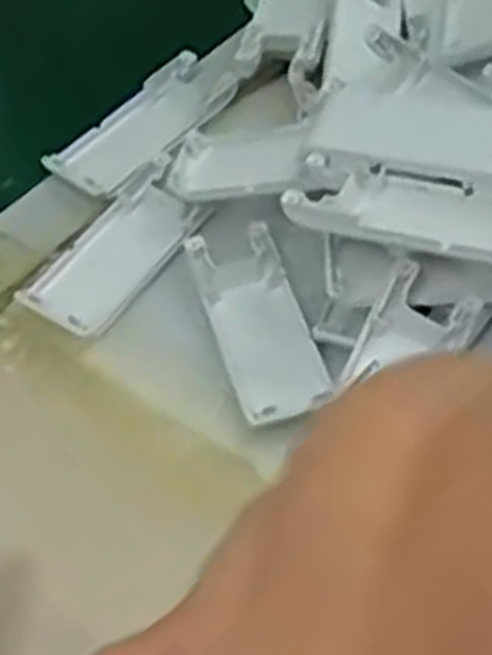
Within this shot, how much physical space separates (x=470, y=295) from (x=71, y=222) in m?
0.190

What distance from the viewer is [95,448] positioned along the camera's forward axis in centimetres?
43.4

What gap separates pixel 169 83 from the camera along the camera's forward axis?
1.819 feet

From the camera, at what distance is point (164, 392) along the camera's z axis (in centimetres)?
44.6

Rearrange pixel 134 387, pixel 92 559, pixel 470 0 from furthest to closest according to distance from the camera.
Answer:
pixel 470 0 > pixel 134 387 > pixel 92 559

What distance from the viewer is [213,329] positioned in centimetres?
46.2

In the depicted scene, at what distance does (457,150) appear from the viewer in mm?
437

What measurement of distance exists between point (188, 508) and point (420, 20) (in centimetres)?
27.7

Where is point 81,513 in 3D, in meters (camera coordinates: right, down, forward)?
(-0.065, 0.074, 0.418)

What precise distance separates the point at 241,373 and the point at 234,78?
0.573 feet

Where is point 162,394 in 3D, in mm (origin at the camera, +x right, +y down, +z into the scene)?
(-35, 28, 445)

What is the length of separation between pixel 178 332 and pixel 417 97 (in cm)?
14.3

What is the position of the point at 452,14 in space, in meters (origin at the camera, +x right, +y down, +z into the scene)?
(0.096, -0.145, 0.510)

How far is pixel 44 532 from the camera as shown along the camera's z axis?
41.5 centimetres

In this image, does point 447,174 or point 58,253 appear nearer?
point 447,174

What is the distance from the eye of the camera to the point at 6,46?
160.7 cm

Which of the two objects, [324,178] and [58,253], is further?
[58,253]

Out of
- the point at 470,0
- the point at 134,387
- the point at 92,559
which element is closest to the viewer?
the point at 92,559

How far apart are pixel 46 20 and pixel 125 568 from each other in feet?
4.513

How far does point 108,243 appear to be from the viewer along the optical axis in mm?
478

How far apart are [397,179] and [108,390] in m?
0.148

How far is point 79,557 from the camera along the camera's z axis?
407mm
